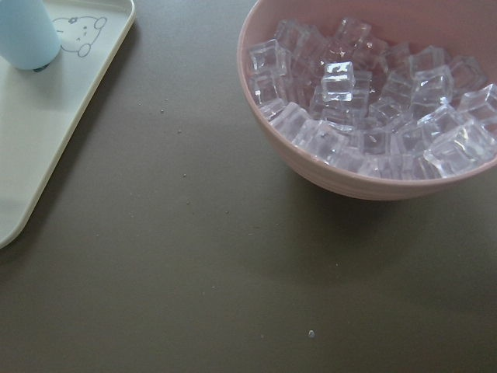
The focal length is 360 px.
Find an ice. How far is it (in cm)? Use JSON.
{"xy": [338, 81], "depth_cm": 27.4}
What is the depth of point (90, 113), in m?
0.351
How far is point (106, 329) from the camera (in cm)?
26.7
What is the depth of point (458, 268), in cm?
27.1
